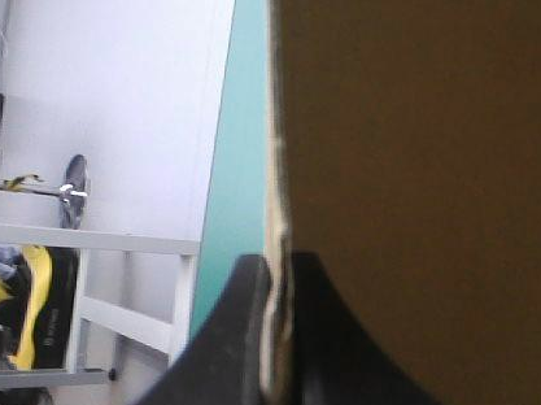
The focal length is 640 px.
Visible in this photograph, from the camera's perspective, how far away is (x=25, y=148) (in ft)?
13.140

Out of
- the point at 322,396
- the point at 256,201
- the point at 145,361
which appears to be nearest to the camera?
the point at 322,396

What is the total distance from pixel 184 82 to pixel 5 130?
2642mm

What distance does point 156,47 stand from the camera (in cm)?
258.5

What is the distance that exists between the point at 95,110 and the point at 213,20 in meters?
1.094

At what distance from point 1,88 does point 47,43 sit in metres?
0.904

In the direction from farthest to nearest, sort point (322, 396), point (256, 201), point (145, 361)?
point (145, 361), point (256, 201), point (322, 396)

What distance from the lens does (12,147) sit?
4288 millimetres

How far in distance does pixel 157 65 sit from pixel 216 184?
2.050m

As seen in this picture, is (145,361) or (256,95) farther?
(145,361)

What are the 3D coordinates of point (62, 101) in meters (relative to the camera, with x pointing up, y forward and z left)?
(0.553, 3.498, 1.140)

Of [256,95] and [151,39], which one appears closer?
[256,95]

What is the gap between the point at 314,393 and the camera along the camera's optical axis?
76 millimetres

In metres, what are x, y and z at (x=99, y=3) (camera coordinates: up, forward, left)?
(1.026, 3.228, 0.883)

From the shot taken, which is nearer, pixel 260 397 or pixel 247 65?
pixel 260 397

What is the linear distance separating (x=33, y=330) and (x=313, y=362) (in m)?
2.426

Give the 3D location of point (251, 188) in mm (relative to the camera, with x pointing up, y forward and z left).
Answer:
(12, 559, 17)

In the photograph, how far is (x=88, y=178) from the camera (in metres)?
3.024

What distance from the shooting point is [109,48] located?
3018 millimetres

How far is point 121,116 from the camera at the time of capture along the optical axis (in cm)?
279.0

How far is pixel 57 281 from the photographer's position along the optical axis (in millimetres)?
2357

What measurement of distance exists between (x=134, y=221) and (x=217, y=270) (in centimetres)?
200.4

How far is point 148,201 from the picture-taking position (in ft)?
8.067
